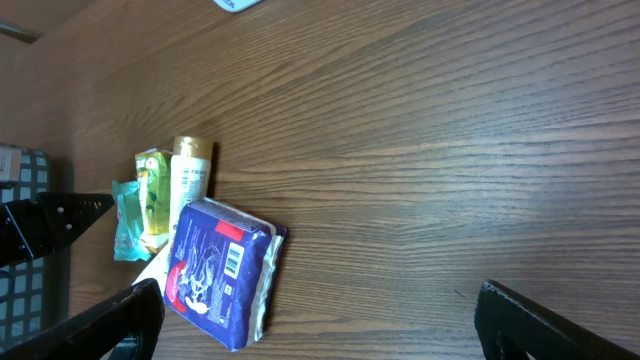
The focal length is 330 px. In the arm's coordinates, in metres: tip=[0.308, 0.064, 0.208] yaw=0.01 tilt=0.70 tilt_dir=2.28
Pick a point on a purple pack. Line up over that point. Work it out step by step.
Purple pack: at (227, 244)
Spot straight below the gripper: (435, 236)
Gap right in the picture ≈ -0.193 m
Gap up in the picture ≈ -0.013 m
Picture right, in the arm's axes = (cos(yaw), sin(yaw)) = (cos(0.01), sin(0.01)) = (1.000, 0.010)
Picture up, in the arm's axes = (-sin(yaw), cos(yaw)) = (-0.010, 1.000)
Move = gap right * picture right + gap up * picture up = -0.193 * (1.000, 0.010) + (-0.013) * (-0.010, 1.000) = (-0.193, -0.015) m
Goal = tip + move = (0.308, 0.064) + (-0.193, -0.015) = (0.115, 0.049) m
Distance to move = sqrt((-0.193)^2 + (-0.015)^2) = 0.194 m
Lined up already (within 0.02 m)? 0.194 >= 0.02, so no
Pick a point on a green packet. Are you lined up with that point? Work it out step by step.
Green packet: at (154, 159)
Spot straight below the gripper: (435, 236)
Gap right in the picture ≈ -0.341 m
Gap up in the picture ≈ 0.086 m
Picture right, in the arm's axes = (cos(yaw), sin(yaw)) = (cos(0.01), sin(0.01)) = (1.000, 0.010)
Picture up, in the arm's axes = (-sin(yaw), cos(yaw)) = (-0.010, 1.000)
Move = gap right * picture right + gap up * picture up = -0.341 * (1.000, 0.010) + 0.086 * (-0.010, 1.000) = (-0.342, 0.083) m
Goal = tip + move = (0.308, 0.064) + (-0.342, 0.083) = (-0.034, 0.147) m
Distance to move = sqrt((-0.342)^2 + 0.083^2) = 0.352 m
Lined up (within 0.02 m)? 0.352 >= 0.02, so no
